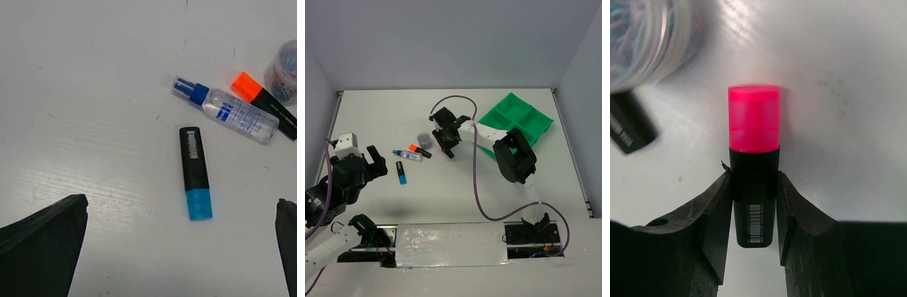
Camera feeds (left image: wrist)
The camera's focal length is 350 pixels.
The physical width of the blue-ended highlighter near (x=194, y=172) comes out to 25 millimeters.
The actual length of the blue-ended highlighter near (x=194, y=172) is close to 103 millimeters.
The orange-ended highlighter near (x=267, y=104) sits 420 millimeters from the camera.
